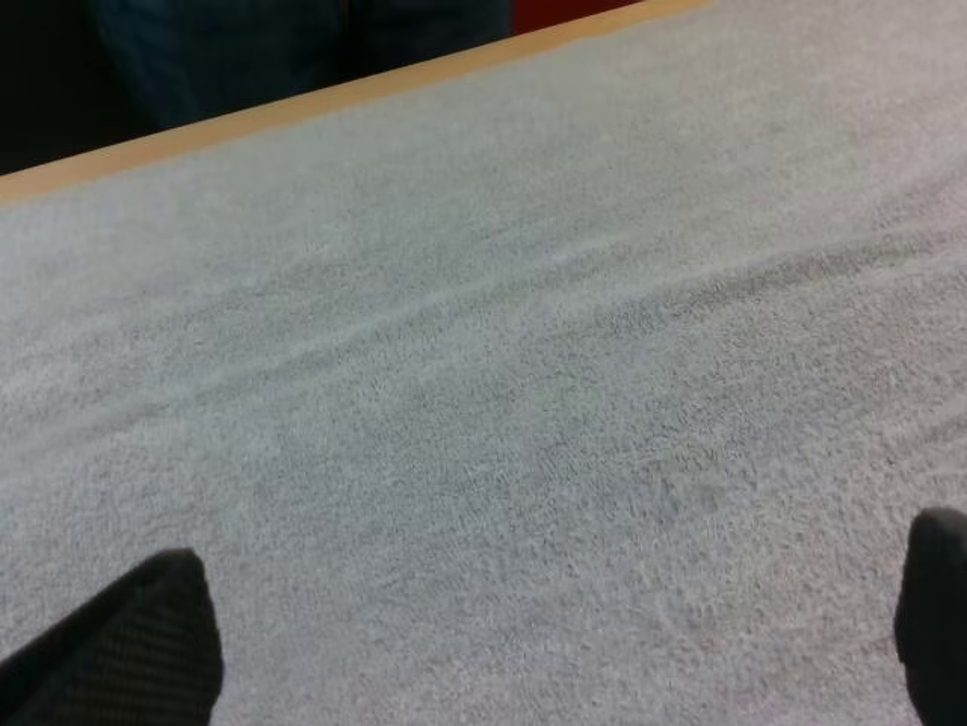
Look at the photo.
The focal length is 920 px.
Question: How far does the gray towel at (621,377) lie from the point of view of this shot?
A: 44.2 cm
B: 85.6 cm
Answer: A

